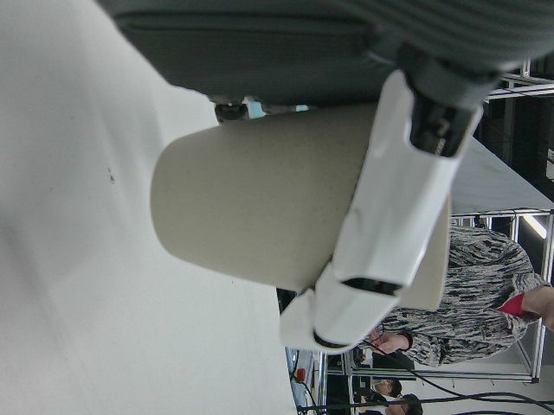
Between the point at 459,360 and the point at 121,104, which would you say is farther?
the point at 459,360

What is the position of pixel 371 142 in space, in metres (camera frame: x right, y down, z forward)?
(0.020, -0.014, 0.086)

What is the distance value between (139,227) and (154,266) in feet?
0.114

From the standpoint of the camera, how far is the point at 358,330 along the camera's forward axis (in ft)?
0.351

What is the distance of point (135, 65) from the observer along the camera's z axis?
28.8cm

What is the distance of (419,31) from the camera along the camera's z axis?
6.3cm

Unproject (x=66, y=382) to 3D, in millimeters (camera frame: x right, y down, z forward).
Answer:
(-113, 94, 212)

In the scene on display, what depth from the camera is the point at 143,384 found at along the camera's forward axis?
0.278 meters

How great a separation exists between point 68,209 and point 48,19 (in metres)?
0.102

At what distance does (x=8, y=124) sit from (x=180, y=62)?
0.140 m

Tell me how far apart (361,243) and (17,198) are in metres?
0.173

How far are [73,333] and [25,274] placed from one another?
0.153ft

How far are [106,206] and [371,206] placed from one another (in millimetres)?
209

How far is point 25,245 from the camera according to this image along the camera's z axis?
0.192 metres

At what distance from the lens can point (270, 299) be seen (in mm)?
593

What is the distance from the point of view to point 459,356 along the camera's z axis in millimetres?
1433

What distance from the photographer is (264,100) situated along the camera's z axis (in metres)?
0.114

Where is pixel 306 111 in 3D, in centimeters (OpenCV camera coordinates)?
(1.0, -3.3, 13.7)

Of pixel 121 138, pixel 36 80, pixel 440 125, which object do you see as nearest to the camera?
pixel 440 125

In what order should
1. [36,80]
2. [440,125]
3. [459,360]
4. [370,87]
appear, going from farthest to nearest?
1. [459,360]
2. [36,80]
3. [370,87]
4. [440,125]

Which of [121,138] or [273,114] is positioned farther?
[121,138]

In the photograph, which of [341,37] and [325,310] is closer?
[341,37]

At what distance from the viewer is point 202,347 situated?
1.213 ft
